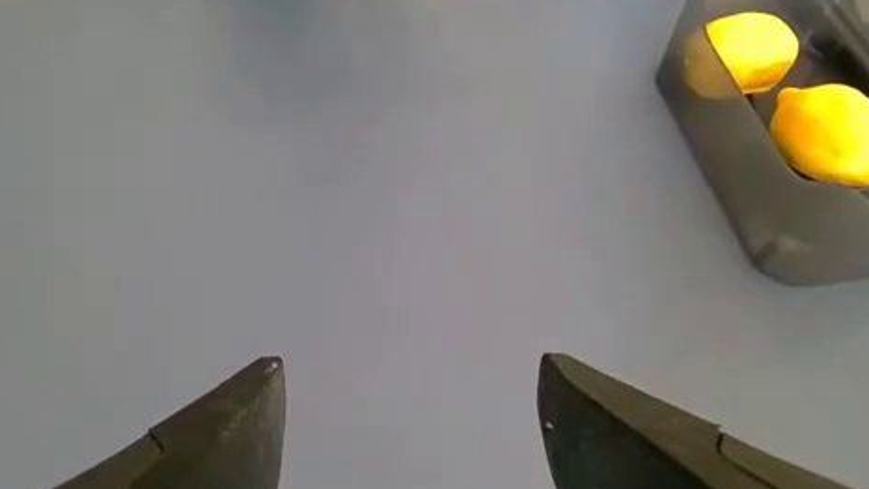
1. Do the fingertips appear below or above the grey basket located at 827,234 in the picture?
below
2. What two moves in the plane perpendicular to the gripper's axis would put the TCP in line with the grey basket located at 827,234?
22.9 centimeters right, 2.6 centimeters down
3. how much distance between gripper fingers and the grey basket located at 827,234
about 30.3 centimeters
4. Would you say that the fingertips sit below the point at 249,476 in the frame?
no
